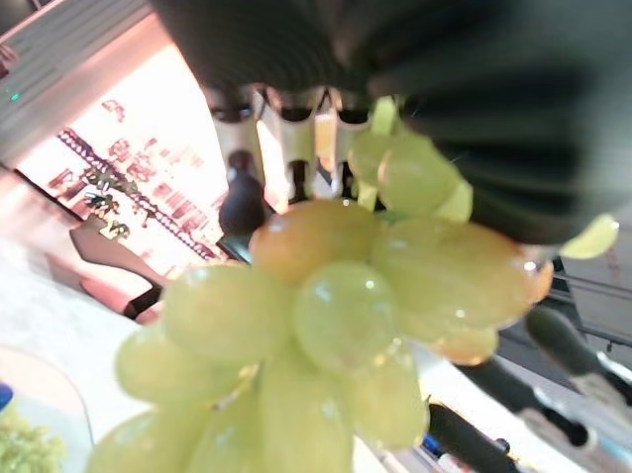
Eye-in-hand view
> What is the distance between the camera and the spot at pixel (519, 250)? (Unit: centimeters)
Approximately 6.8 cm.
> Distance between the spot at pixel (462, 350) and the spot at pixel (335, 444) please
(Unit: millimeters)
Somewhere around 45 mm.
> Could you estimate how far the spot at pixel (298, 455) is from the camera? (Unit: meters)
Around 0.066 m.
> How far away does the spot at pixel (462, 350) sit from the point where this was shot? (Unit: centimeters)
It's 8.6 cm away.
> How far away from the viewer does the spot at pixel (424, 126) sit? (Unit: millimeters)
About 62 mm from the camera.
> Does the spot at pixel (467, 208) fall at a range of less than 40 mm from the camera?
nope
